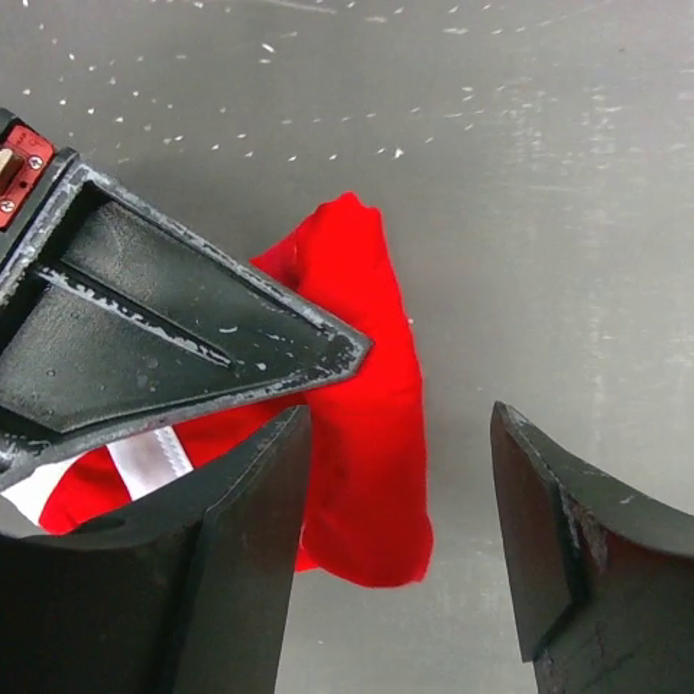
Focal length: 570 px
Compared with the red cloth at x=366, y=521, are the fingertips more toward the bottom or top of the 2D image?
top
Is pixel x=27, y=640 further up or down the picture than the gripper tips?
down
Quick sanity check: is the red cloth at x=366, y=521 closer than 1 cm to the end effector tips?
no
